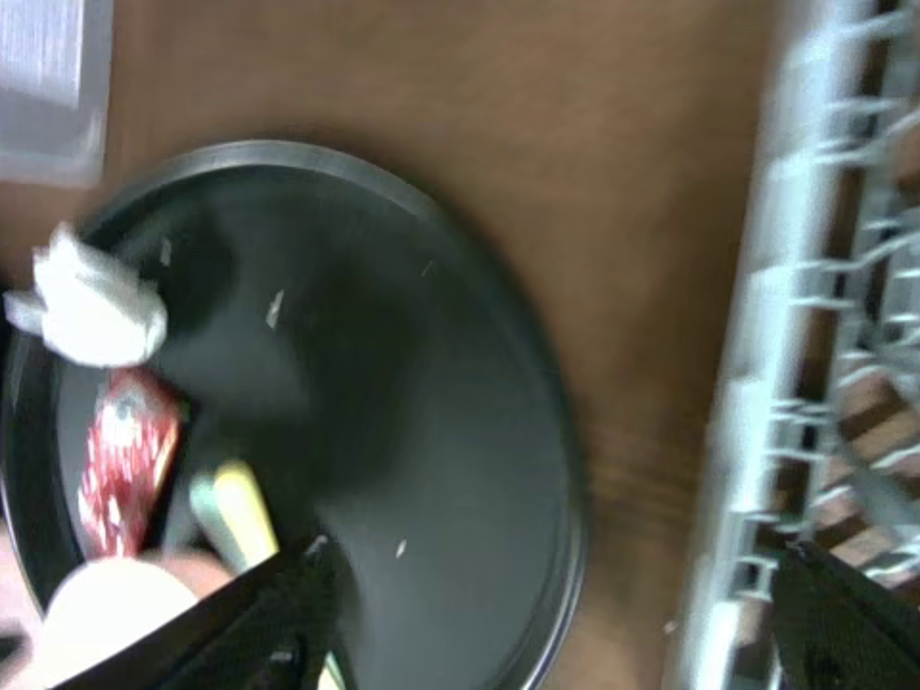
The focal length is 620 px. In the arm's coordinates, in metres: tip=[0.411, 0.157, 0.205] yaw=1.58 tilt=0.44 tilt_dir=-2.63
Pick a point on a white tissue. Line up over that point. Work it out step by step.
White tissue: at (96, 315)
Spot straight below the gripper: (652, 395)
Error right in the picture ≈ -0.289 m
Error up in the picture ≈ 0.036 m
Picture right, in the arm's axes = (cos(yaw), sin(yaw)) = (cos(1.58), sin(1.58)) = (-0.009, 1.000)
Picture up, in the arm's axes = (-sin(yaw), cos(yaw)) = (-1.000, -0.009)
Move = error right · picture right + error up · picture up = -0.289 · (-0.009, 1.000) + 0.036 · (-1.000, -0.009) = (-0.033, -0.289) m
Goal = tip + move = (0.411, 0.157) + (-0.033, -0.289) = (0.378, -0.132) m
Distance to move = √((-0.033)² + (-0.289)²) = 0.291 m
Lined up before the move (within 0.02 m)? 0.291 ≥ 0.02, so no
